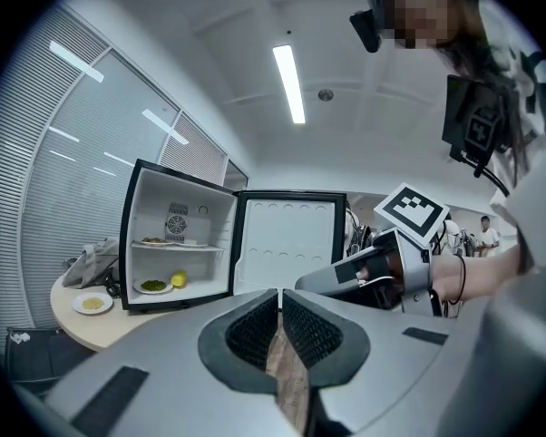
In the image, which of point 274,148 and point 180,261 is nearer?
point 180,261

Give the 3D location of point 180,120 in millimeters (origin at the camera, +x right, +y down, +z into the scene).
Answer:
(-1164, -1223, 1309)

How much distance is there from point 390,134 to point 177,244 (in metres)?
3.808

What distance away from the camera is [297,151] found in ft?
9.357

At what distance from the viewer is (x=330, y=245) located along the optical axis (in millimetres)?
444

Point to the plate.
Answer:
[92,303]

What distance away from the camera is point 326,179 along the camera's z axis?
8.535ft

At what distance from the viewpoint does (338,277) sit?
12.4cm

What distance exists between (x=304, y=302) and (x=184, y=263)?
692 mm

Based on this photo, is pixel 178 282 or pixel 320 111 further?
pixel 320 111

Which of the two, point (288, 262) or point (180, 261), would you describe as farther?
point (180, 261)

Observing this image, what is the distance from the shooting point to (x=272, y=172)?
3009 mm

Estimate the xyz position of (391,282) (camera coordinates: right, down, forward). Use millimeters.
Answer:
(113, 61, 98)

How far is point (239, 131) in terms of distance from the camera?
2427 mm

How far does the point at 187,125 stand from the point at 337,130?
8.977 ft

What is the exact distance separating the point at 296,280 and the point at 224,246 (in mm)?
336

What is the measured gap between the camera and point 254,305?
0.262ft

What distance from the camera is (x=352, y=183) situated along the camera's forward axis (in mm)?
2430
